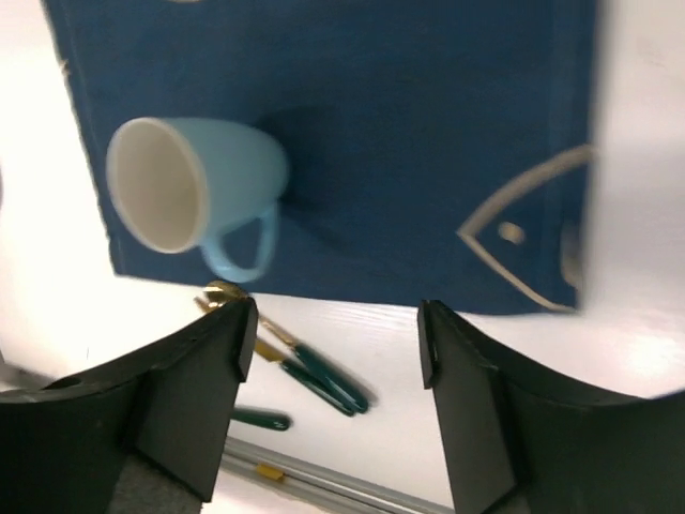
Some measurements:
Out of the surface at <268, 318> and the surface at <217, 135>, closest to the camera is the surface at <217, 135>.
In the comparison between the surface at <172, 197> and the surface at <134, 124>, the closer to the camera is the surface at <134, 124>.
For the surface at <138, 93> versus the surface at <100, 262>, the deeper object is the surface at <100, 262>.
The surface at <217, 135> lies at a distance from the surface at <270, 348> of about 20.9 cm.
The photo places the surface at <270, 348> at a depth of 39.3 cm.
